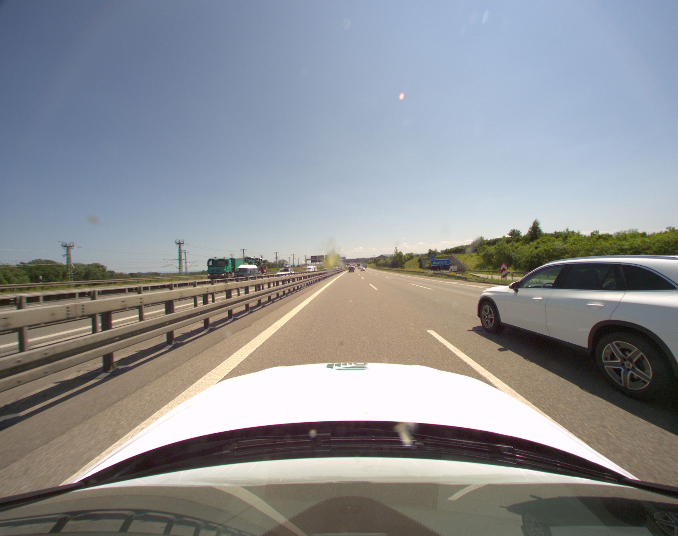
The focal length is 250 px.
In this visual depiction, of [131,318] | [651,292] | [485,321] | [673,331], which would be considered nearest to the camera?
[673,331]

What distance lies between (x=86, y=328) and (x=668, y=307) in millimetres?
11876

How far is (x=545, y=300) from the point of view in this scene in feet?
13.7

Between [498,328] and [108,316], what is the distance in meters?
7.65

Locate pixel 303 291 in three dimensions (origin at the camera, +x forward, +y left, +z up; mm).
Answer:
(16817, 2674, -1620)

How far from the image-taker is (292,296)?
46.4ft

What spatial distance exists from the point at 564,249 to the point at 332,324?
45.9m

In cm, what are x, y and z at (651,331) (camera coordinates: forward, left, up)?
(268, -325, -68)

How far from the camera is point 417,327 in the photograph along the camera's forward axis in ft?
21.0

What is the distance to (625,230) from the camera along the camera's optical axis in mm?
31183

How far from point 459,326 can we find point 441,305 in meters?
3.72

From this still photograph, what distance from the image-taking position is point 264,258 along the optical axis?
49.9m

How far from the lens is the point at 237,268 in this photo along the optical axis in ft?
123

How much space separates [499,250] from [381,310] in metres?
58.8

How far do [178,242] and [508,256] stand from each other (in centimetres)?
8740

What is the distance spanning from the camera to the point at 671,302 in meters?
2.59

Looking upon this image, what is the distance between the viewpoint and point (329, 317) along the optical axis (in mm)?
7752

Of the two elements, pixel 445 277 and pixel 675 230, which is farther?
pixel 445 277

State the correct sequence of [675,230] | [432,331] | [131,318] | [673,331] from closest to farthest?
[673,331] < [432,331] < [131,318] < [675,230]

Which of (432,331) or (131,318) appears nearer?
(432,331)

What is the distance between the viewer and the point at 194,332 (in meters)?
6.25

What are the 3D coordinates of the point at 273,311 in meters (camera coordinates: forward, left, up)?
(9.02, 2.49, -1.57)

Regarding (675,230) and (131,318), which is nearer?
(131,318)
